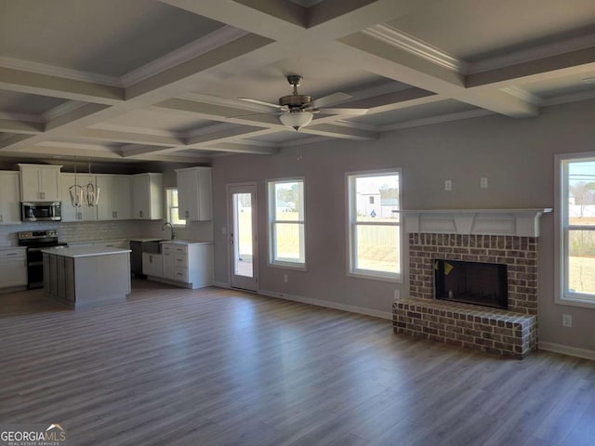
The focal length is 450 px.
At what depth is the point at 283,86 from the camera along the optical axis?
3.96 metres

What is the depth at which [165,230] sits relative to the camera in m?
9.87

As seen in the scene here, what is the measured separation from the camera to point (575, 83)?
13.2 feet

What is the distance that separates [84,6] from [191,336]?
3.95m

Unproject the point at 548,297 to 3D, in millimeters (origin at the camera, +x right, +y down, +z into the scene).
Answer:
(2608, 776, 4672)

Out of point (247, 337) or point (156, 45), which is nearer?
point (156, 45)

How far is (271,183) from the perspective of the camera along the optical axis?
7.69 meters

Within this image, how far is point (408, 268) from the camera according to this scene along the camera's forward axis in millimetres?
5797

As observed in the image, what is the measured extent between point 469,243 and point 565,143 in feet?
4.64

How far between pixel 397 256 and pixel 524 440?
3.20 m

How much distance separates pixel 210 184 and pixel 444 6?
6.74 meters

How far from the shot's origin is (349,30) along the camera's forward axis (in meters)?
2.27

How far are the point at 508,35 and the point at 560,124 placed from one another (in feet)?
6.84

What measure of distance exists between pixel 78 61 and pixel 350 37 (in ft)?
6.47

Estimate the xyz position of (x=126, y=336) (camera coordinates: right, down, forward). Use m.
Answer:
(-2.06, 1.37, 5.44)

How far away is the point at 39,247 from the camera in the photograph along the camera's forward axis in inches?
344

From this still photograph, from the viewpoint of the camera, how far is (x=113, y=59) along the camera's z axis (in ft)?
10.3

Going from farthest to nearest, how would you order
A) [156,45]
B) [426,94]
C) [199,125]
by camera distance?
[199,125]
[426,94]
[156,45]

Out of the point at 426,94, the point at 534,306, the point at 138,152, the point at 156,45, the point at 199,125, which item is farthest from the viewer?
the point at 138,152

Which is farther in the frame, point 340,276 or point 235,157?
point 235,157

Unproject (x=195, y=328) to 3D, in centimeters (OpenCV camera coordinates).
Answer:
(-130, 135, 576)

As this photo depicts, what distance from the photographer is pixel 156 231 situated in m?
10.1
